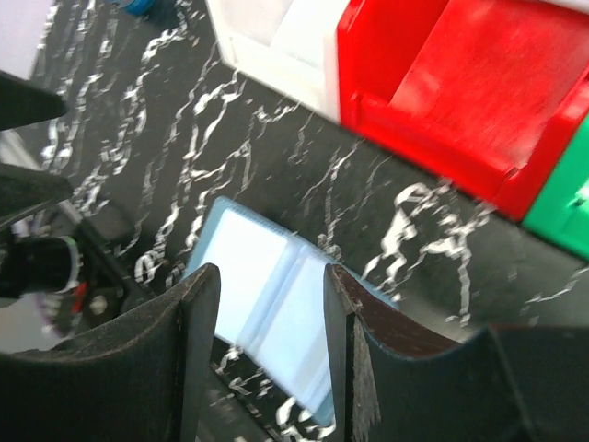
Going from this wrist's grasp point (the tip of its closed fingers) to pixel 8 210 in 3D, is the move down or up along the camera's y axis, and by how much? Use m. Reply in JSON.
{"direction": "up", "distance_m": 0.024}

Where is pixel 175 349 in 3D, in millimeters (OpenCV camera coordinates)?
(-27, 29, 89)

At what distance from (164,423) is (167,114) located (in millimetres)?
361

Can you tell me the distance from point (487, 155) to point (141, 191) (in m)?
0.33

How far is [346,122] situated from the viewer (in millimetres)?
249

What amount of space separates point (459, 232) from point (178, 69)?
304mm

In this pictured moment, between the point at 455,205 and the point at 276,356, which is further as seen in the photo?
the point at 276,356

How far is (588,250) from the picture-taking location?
179mm

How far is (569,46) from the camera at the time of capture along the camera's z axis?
215mm

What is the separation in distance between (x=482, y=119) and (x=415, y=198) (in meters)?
0.06

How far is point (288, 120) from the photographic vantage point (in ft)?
1.03

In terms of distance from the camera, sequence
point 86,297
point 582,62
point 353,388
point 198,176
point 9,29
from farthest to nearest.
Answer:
point 9,29 → point 86,297 → point 198,176 → point 582,62 → point 353,388

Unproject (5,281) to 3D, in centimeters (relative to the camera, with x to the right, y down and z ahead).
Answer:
(-27.2, 5.7, 36.9)

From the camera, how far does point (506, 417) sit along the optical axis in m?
0.03

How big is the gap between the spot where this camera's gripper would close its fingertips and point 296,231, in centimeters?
15.5

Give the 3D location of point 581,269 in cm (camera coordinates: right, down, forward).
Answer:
(15.0, 2.5, 20.8)

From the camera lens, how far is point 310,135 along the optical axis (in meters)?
0.30

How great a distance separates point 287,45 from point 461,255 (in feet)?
0.68

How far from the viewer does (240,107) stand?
1.124 feet

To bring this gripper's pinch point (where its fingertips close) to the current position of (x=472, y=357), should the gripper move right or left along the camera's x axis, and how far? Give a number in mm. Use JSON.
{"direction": "right", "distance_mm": 27}

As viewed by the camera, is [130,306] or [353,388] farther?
[130,306]

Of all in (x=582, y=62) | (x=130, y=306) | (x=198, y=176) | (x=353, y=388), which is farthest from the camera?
(x=130, y=306)

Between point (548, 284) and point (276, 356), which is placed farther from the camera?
point (276, 356)

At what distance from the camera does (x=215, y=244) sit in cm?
30.1

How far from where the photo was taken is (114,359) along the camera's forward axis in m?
0.06

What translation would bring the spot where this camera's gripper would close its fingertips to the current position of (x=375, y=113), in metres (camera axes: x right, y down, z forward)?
(0.055, -0.080, 0.079)

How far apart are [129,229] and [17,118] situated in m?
0.17
